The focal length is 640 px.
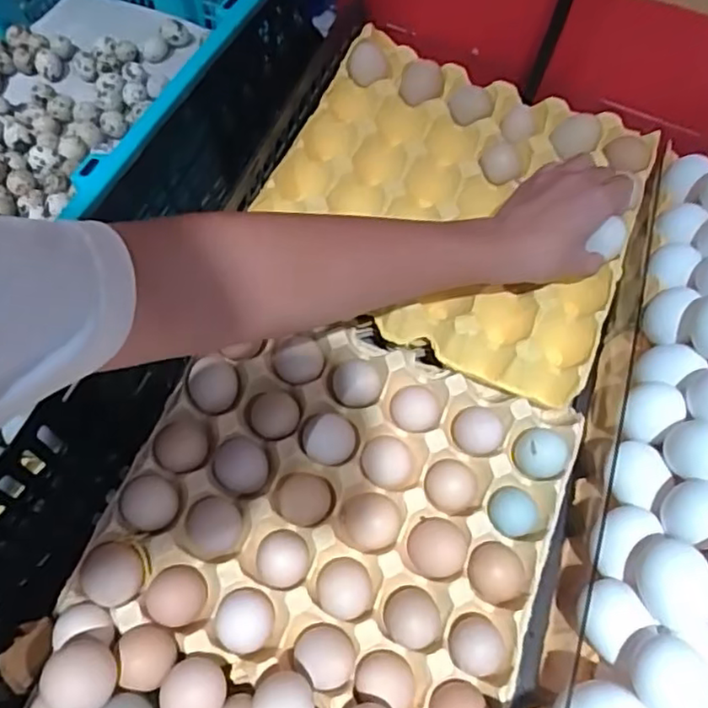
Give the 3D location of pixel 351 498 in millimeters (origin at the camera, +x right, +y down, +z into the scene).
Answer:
(-2, 106, 468)

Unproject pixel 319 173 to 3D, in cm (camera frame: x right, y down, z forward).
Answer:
(-2.9, -15.3, 54.0)

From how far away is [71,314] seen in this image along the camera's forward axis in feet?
0.819

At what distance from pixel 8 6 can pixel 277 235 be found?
59.8cm

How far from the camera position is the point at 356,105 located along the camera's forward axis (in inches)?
22.76

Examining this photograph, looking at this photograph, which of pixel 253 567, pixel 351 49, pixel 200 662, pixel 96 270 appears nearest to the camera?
pixel 96 270

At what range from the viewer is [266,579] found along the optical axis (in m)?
0.433

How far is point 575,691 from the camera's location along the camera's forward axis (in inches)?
14.99

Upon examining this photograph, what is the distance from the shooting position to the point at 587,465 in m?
0.503

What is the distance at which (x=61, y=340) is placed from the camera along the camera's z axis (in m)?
0.251

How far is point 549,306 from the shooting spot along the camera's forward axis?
1.594 ft

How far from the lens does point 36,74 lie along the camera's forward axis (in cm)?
67.3

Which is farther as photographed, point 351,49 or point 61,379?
point 351,49

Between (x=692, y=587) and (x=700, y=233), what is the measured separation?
277 mm

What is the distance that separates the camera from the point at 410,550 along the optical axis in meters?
0.456

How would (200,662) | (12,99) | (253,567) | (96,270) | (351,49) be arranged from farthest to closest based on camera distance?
(12,99) → (351,49) → (253,567) → (200,662) → (96,270)

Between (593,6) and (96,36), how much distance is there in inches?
19.81

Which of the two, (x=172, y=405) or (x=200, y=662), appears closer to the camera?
(x=200, y=662)

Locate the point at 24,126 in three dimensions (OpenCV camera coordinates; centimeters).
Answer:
(-32.6, -22.5, 63.3)

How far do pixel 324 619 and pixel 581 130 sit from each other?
462mm

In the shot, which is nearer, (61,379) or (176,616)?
(61,379)

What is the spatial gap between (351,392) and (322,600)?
0.485ft

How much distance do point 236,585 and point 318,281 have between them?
0.213m
